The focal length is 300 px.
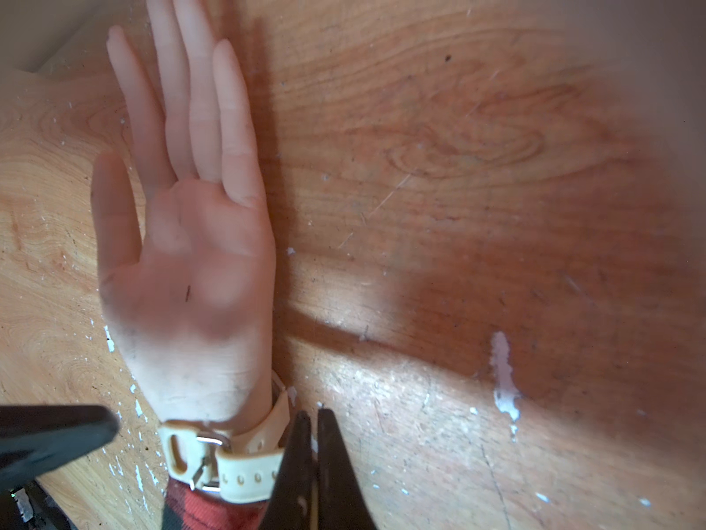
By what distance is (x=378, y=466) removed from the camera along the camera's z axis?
0.133m

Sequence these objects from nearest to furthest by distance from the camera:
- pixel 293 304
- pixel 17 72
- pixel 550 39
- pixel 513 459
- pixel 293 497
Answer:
pixel 293 497, pixel 550 39, pixel 513 459, pixel 293 304, pixel 17 72

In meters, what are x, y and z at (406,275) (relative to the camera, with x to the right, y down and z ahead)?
(0.019, 0.004, 0.116)

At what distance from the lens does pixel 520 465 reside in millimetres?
111

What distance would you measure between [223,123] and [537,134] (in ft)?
0.370

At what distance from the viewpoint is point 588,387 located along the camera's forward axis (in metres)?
0.100

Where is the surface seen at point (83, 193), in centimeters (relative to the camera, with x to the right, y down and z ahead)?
(-19.8, -4.9, 19.3)

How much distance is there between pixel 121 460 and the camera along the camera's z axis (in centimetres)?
22.7

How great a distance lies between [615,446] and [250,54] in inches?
7.34

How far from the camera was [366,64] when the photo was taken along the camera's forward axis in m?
0.109

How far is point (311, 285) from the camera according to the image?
13.2cm

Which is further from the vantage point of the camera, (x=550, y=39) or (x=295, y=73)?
(x=295, y=73)

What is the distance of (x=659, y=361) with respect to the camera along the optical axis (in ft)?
0.308

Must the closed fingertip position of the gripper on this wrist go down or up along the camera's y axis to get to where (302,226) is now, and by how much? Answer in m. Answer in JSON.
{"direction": "up", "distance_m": 0.065}

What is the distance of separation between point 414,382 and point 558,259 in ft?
0.205

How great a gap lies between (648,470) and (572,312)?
1.81 inches

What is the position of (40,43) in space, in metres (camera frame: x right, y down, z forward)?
(-0.232, -0.153, 0.188)

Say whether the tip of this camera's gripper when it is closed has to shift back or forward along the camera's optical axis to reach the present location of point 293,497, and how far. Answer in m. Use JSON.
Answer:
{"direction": "back", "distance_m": 0.033}

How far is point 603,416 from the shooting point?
0.101 meters

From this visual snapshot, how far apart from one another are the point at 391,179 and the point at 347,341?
0.065m

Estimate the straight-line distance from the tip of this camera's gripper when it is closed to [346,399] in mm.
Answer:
40

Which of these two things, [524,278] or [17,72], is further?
[17,72]

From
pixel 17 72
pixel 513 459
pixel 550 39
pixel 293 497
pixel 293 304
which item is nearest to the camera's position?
pixel 293 497

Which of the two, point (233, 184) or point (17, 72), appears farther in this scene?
point (17, 72)

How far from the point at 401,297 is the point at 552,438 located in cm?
6.2

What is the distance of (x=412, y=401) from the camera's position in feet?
0.401

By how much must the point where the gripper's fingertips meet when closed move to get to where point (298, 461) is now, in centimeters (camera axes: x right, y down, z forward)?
(-0.2, -0.4, -2.3)
